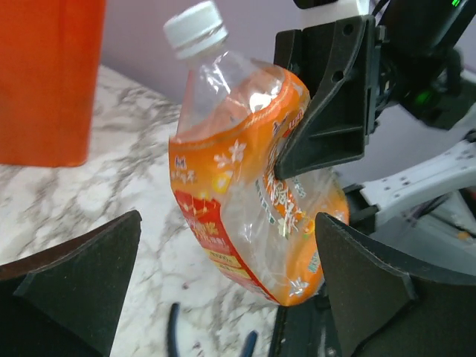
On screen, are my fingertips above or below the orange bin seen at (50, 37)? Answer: below
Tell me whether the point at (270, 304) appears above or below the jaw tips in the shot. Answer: below
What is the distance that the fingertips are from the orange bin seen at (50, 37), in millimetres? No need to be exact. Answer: 339
